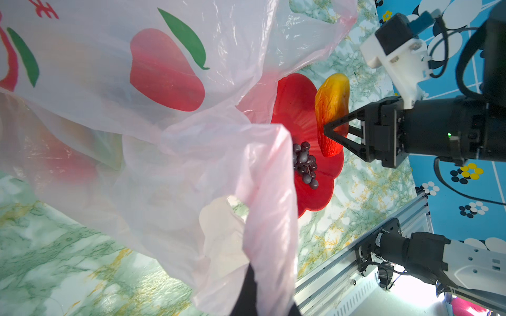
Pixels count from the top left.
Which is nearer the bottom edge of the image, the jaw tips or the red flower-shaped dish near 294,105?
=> the jaw tips
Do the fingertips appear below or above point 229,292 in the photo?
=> above
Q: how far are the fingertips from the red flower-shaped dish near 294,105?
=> roughly 322 millimetres
